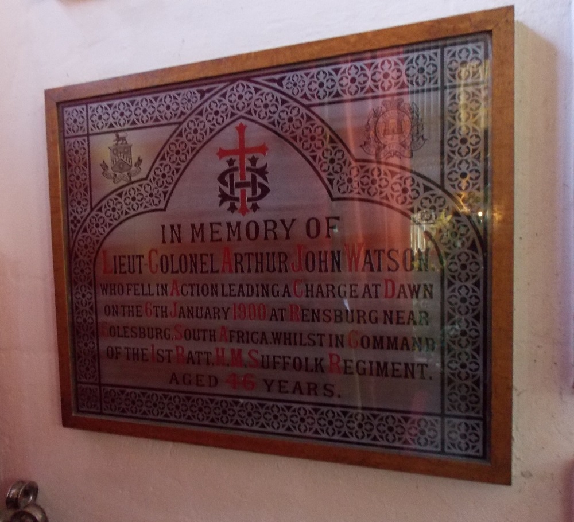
Question: I'm curious how wide the memorial plaque is.
[1] 1636 mm [2] 800 mm [3] 3345 mm [4] 6839 mm
Answer: 2

Question: Along the viewing direction, how far away is the memorial plaque?
[1] 581 mm [2] 1038 mm [3] 1856 mm [4] 3319 mm
Answer: 2

